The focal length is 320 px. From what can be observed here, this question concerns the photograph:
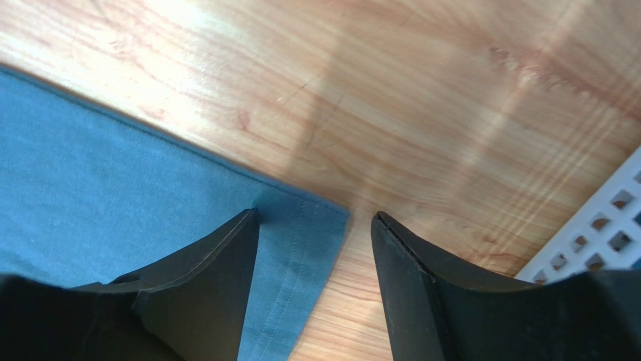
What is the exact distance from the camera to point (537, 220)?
0.480 ft

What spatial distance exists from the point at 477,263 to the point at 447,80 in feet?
0.305

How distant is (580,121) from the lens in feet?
0.411

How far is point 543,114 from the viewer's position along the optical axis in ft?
0.411

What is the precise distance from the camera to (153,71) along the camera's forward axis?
0.422ft

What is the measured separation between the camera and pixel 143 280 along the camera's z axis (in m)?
0.071

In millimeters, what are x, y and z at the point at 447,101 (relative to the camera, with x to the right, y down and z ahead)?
(51, -31, 126)

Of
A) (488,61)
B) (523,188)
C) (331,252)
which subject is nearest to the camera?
(488,61)

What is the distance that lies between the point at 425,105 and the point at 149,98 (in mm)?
113

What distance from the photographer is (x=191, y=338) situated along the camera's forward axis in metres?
0.072

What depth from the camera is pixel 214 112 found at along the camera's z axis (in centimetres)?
13.5

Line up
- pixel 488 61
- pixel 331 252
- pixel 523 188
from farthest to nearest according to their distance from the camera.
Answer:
pixel 331 252, pixel 523 188, pixel 488 61

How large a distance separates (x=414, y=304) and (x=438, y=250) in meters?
0.019

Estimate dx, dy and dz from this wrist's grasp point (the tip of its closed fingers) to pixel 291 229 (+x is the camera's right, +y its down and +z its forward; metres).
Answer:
(-0.011, 0.007, 0.009)

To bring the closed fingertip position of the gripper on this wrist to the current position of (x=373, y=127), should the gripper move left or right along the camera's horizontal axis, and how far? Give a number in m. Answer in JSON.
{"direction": "right", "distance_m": 0.024}

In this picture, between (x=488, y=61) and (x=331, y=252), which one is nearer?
(x=488, y=61)

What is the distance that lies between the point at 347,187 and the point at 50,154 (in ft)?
0.456

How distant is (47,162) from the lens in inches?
5.95

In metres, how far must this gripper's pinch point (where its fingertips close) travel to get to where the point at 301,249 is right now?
0.024

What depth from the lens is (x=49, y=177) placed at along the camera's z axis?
15.5 centimetres

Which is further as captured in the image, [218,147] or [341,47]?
[218,147]

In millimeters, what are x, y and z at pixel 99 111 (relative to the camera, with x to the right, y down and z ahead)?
(-93, -29, 138)

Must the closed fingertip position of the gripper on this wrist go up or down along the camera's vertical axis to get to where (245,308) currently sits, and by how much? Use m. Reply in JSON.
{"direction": "down", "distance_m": 0.032}

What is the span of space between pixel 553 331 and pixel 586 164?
0.416ft

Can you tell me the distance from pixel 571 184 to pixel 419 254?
9.4 centimetres

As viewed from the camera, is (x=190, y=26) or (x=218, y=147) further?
(x=218, y=147)

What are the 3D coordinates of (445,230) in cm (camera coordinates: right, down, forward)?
(6.1, 2.4, 15.2)
